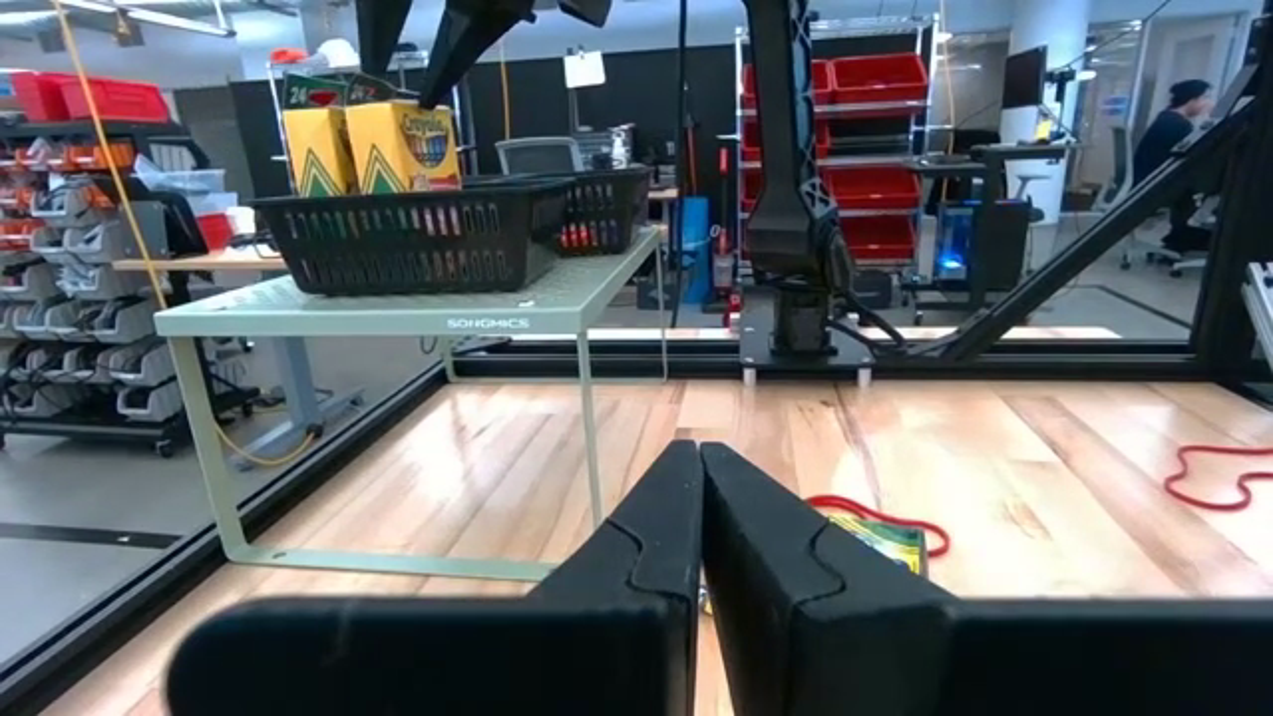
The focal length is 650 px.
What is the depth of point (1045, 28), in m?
3.552
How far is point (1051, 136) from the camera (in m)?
3.340
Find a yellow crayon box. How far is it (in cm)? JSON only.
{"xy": [400, 132], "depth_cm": 33.8}
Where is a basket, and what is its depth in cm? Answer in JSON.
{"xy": [426, 241], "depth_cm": 33.2}
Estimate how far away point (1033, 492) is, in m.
0.412
